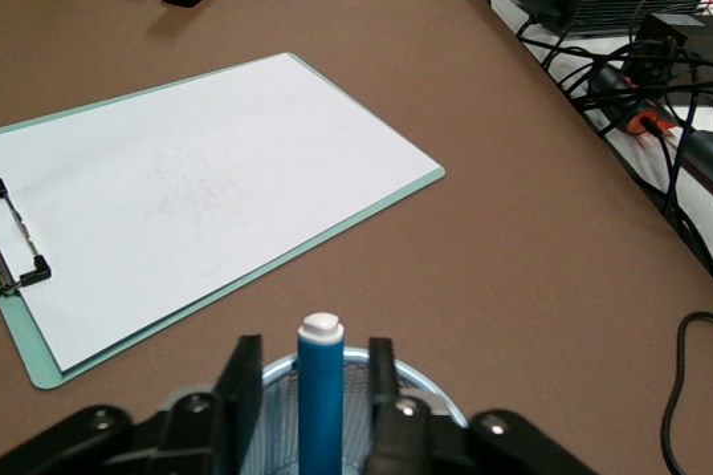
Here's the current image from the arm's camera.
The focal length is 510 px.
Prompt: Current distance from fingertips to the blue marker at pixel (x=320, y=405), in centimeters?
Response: 1.1

